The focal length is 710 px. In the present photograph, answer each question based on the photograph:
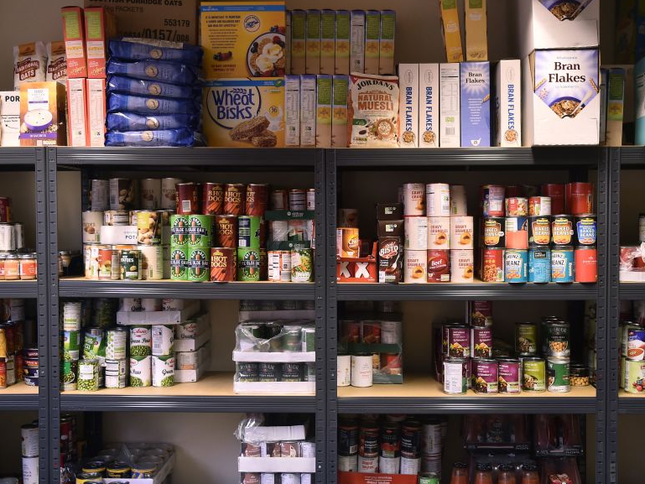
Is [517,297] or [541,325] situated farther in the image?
[541,325]

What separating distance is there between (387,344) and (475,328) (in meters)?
0.38

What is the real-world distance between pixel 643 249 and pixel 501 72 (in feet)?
3.04

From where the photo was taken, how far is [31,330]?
3336 millimetres

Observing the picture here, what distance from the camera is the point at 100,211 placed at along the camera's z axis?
313 cm

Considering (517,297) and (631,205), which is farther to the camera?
(631,205)

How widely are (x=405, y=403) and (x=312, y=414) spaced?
59 centimetres

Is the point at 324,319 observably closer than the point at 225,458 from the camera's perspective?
Yes

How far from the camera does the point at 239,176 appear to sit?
346 cm

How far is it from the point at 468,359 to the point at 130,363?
1452mm

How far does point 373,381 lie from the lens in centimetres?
307

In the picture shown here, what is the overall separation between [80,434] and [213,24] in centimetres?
199

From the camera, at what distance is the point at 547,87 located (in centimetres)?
272

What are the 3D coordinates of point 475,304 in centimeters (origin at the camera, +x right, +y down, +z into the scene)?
(65, 26, 299)

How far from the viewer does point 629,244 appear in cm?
330

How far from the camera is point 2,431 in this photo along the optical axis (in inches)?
141

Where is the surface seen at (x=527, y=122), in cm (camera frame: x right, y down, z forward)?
(82, -48, 281)

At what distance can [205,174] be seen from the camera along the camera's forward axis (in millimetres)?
3500

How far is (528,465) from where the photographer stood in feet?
9.67

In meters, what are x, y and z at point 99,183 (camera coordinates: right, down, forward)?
(-0.98, -0.26, 3.18)

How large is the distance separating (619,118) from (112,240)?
7.13 ft
